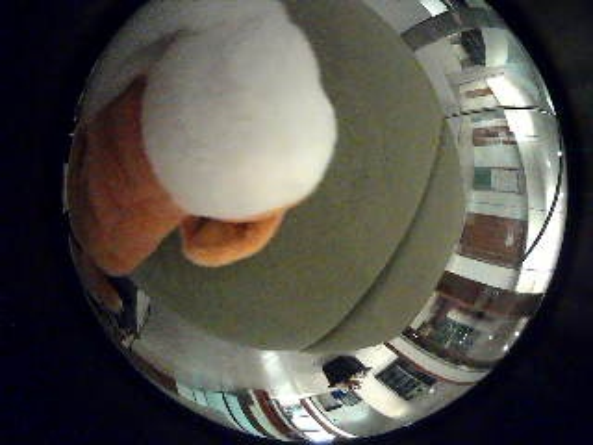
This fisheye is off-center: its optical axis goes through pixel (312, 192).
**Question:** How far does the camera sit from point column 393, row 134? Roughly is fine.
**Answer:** 17 centimetres.

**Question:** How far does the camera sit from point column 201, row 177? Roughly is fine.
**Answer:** 3 centimetres.

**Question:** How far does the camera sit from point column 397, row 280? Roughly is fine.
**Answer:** 21 centimetres.

